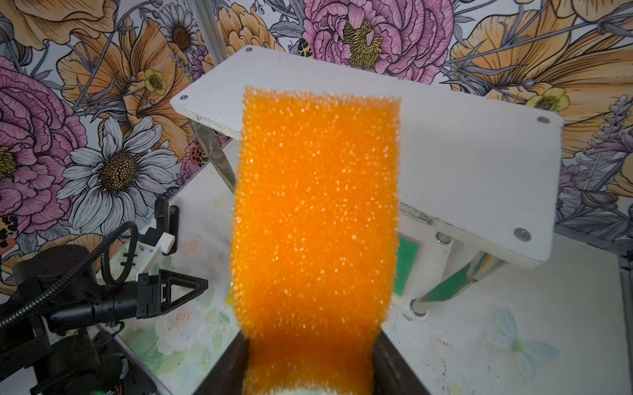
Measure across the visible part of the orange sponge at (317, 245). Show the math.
True size ~ 6.3 cm
Opposite edges: (232, 240), (396, 250)
Size in pixels = sqrt((396 - 232)**2 + (250 - 240)**2) = 164 px
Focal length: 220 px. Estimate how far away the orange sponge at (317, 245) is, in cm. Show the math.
Depth = focal length * true size / size in pixels = 220 * 6.3 / 164 = 8.5 cm
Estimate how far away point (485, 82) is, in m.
0.439
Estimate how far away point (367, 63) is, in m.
0.529
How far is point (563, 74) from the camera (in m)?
0.376
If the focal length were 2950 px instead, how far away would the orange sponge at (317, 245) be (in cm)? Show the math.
Depth = focal length * true size / size in pixels = 2950 * 6.3 / 164 = 113.3 cm
